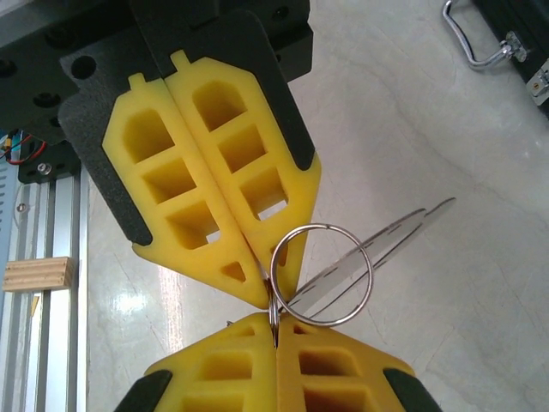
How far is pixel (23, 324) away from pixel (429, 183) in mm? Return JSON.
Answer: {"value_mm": 421}
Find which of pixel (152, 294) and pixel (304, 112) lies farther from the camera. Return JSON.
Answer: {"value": "pixel (304, 112)"}
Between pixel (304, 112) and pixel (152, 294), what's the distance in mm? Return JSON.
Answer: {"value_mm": 248}
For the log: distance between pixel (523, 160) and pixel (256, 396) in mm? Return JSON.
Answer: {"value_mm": 373}
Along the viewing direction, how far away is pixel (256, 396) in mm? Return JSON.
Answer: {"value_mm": 56}
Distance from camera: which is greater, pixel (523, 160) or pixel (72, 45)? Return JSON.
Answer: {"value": "pixel (523, 160)"}
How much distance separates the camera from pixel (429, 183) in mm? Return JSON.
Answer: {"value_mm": 328}
